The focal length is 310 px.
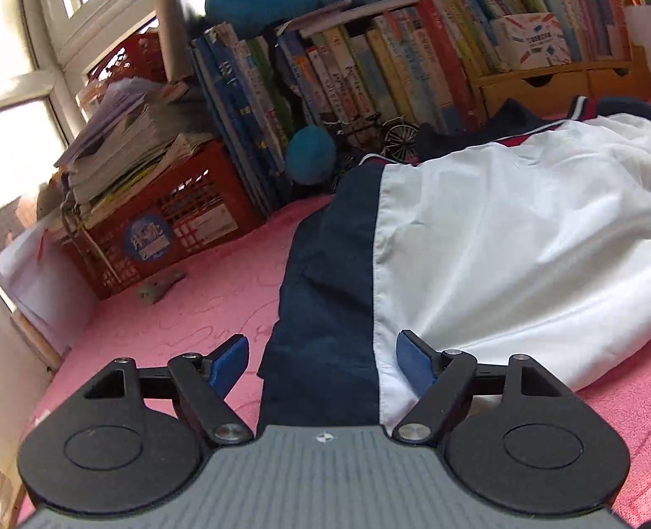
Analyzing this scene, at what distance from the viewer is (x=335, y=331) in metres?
0.157

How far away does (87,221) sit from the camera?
13.08 inches

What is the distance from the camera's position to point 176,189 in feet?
1.292

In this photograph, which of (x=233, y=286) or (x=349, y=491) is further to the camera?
(x=233, y=286)

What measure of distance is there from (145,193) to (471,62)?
1.785ft

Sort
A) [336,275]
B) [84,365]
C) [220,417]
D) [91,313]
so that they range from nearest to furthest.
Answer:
1. [220,417]
2. [336,275]
3. [84,365]
4. [91,313]

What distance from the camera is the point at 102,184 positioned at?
34.2 cm

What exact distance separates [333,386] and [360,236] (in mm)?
107

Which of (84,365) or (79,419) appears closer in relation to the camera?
(79,419)

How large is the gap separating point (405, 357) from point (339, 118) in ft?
1.213

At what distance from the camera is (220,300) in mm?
291

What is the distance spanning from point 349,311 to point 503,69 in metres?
0.480

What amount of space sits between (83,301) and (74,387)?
0.761 ft

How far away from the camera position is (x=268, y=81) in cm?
35.7

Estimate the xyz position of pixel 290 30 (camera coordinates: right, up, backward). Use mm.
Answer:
(-48, 319, -337)

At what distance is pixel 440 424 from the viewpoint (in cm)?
6.1

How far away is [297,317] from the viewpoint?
0.556 ft

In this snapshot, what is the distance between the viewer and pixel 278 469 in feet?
0.159

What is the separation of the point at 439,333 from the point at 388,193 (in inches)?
4.59

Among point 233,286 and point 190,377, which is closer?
point 190,377

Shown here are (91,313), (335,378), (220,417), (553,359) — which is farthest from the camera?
(91,313)

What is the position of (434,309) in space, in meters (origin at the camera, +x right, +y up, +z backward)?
(0.056, -0.023, -0.153)

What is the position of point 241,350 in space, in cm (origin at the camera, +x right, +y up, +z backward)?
(-3.6, -3.7, -12.6)
